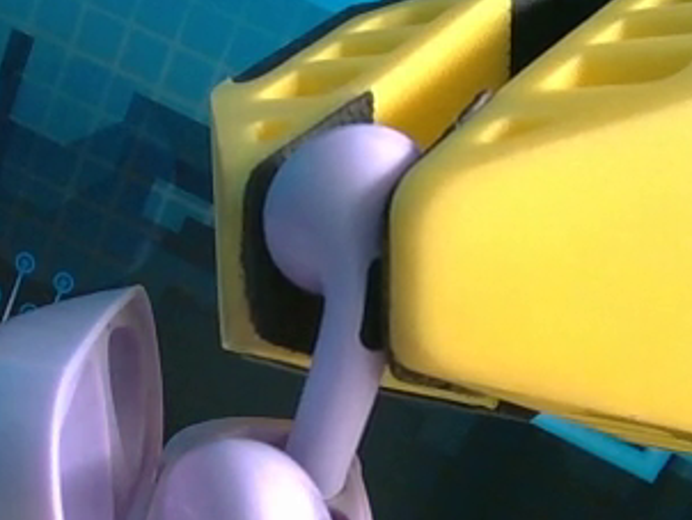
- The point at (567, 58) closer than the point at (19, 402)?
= No.
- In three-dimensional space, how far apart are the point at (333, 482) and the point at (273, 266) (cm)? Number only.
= 2
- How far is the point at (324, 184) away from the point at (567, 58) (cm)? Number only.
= 3
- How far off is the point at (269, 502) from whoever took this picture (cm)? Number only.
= 6
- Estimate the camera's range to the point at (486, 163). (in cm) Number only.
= 7
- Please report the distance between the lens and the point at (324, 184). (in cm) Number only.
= 7
